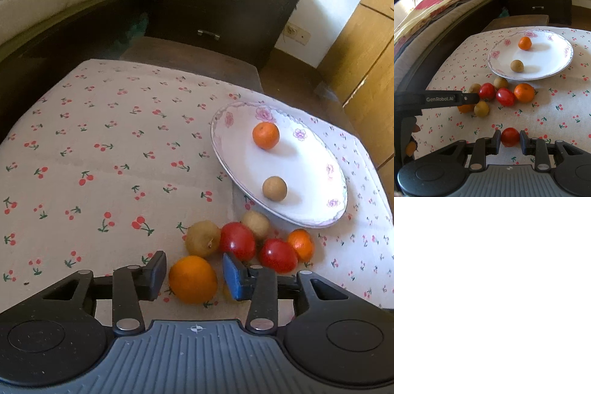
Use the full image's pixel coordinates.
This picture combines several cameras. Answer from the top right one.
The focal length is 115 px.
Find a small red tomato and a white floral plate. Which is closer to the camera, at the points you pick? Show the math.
Small red tomato: pixel (510, 136), depth ≈ 13.1 cm
White floral plate: pixel (551, 64), depth ≈ 20.9 cm
Comparison: 13.1 < 20.9
Answer: small red tomato
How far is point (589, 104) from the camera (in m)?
0.159
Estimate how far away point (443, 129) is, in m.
0.217
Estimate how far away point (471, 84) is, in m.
0.251
